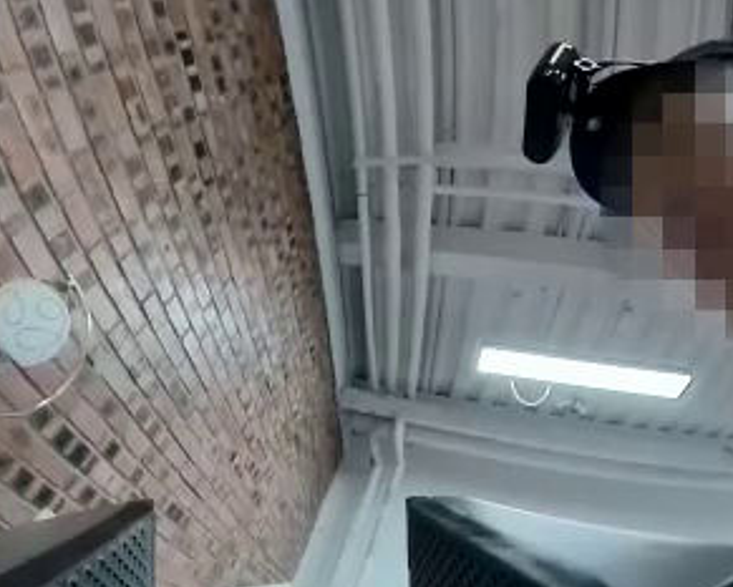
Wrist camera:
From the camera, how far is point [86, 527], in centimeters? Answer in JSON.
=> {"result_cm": 6}
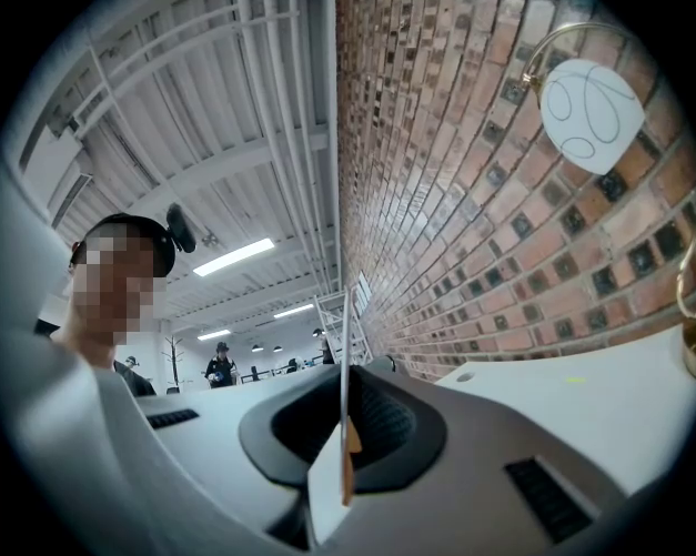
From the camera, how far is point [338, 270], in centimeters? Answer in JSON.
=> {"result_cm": 391}
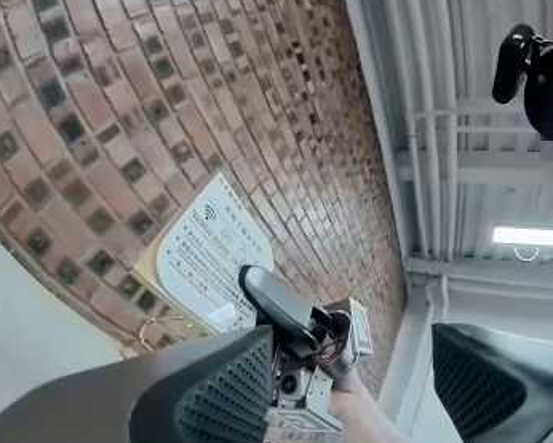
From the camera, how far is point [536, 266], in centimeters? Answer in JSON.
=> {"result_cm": 167}
